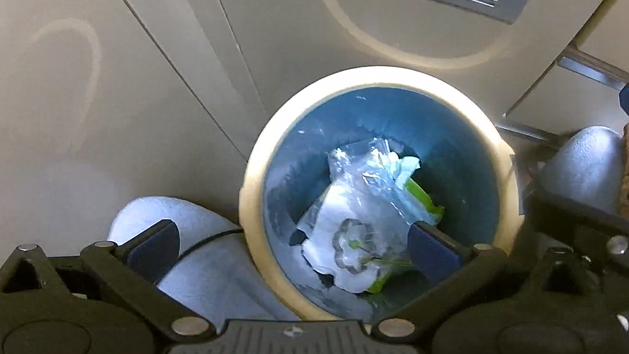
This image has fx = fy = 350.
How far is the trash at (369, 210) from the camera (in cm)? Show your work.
Actual span: about 21.5 cm
Edges: (331, 275), (402, 157)
Span in pixels = sqrt((402 - 331)^2 + (275 - 157)^2) = 138 px
Distance = focal length * actual span / span in pixels = 350 * 21.5 / 138 = 54.5 cm
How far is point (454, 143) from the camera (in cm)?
41.2
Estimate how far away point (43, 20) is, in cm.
19.3
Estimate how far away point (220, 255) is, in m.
0.270
